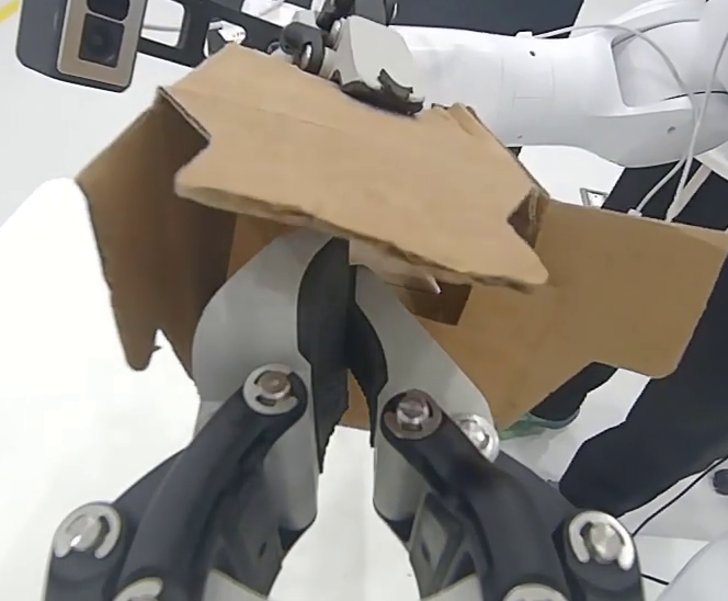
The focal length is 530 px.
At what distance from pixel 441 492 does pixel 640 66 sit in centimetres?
39.1

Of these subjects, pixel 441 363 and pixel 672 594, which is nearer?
pixel 441 363

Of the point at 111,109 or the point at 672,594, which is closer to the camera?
the point at 672,594

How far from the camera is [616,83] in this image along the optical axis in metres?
0.360

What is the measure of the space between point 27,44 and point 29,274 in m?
0.485

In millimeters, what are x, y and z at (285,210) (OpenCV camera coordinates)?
(-12, -14, 80)

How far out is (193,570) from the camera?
0.219ft

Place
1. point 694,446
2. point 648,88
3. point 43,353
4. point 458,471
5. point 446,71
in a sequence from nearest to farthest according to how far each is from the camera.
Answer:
point 458,471 < point 446,71 < point 648,88 < point 43,353 < point 694,446

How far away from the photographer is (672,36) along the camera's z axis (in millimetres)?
357

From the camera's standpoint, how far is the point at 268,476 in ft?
0.280

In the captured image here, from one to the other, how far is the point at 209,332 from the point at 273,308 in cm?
1.4

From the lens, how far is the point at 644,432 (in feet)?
2.871

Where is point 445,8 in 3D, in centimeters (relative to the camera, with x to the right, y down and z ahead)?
(15.9, -56.5, 98.8)

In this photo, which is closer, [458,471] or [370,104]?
[458,471]

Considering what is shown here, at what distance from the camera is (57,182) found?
0.688 metres

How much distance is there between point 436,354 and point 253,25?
216 millimetres

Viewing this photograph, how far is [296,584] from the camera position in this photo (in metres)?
0.433

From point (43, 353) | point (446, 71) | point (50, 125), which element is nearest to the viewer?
point (446, 71)

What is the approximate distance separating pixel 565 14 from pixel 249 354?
1113mm

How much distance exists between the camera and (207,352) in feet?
0.332

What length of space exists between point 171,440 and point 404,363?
449mm

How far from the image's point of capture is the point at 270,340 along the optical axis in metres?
0.098

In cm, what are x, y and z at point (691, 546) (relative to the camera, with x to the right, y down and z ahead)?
(53.5, 40.3, 86.9)
